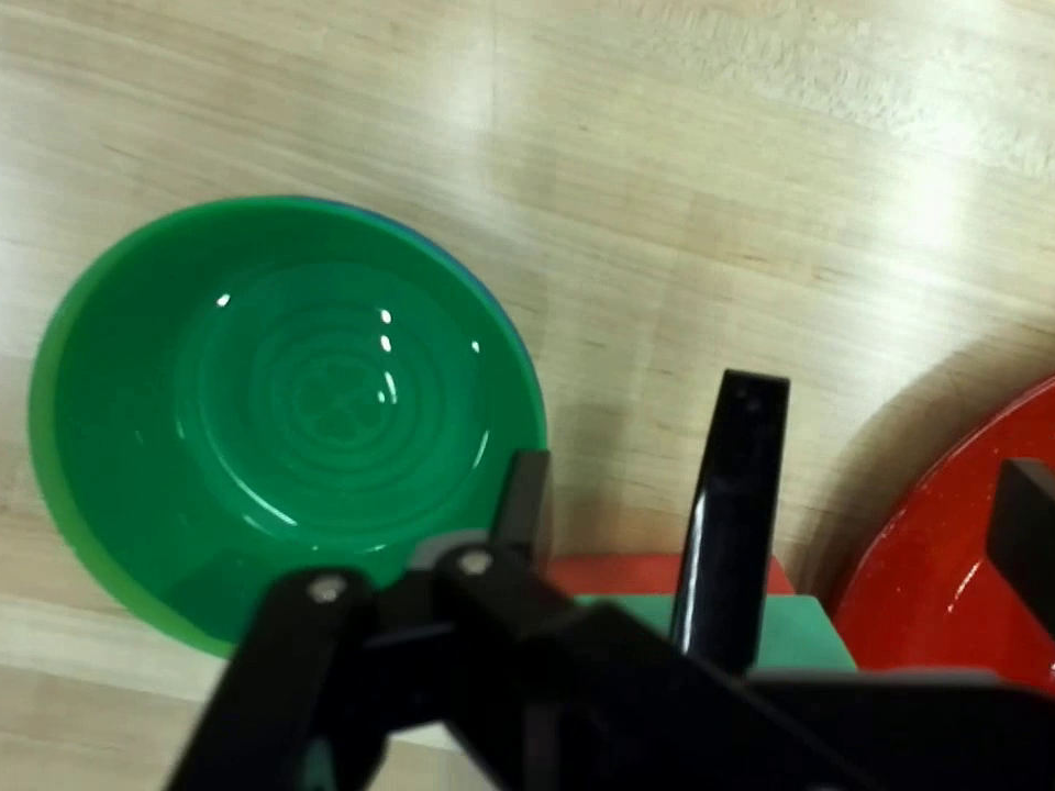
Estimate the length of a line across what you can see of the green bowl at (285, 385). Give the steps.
Physical size ≈ 11.9 cm
Edge pixels: (47, 507), (490, 295)
Apparent size = sqrt((490 - 47)^2 + (507 - 295)^2) = 491 px
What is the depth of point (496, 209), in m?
0.236
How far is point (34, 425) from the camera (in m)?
0.188
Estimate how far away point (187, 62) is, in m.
0.219
